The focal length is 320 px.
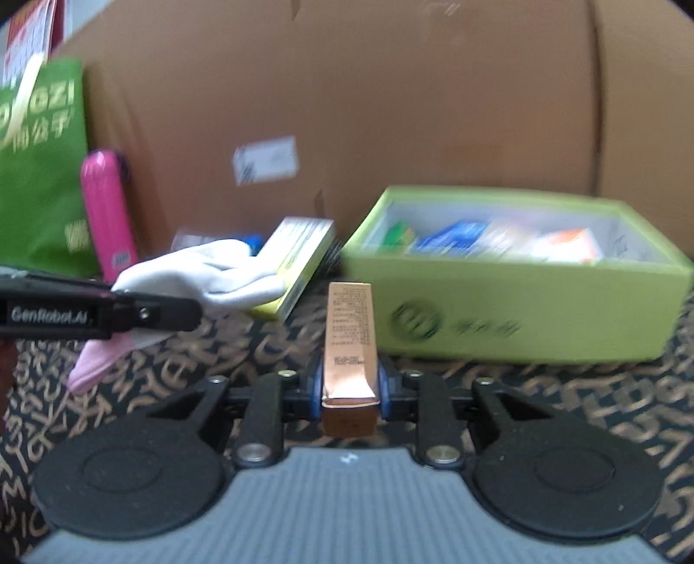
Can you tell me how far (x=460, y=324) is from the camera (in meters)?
0.19

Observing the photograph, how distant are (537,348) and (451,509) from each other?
17.2cm

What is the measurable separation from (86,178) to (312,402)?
46.9 cm

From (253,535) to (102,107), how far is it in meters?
0.57

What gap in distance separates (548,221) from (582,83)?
0.541 ft

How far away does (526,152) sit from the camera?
28.0 centimetres

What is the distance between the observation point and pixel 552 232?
0.28m

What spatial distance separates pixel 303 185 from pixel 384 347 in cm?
21.6

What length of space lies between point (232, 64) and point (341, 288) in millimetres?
316

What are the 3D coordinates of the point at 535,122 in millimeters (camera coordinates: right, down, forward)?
(189, -170, 261)

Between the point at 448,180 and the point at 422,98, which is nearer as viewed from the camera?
the point at 422,98

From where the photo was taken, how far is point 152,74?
29.6cm

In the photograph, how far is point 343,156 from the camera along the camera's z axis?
32.4 cm

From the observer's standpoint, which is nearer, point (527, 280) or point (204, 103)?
point (527, 280)

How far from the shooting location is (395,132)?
0.30 m

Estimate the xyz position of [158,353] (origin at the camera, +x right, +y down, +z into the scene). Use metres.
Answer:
(-0.186, 0.063, 0.269)

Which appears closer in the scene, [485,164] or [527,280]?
[527,280]

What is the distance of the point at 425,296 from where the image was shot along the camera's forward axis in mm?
190

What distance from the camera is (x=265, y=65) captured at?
11.07 inches

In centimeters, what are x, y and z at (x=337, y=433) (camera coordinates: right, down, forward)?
(-0.4, 4.8, 10.0)

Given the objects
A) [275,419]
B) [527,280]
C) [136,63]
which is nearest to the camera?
[275,419]

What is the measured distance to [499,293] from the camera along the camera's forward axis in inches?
6.73

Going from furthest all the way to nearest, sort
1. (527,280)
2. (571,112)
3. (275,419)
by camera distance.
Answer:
(571,112), (527,280), (275,419)
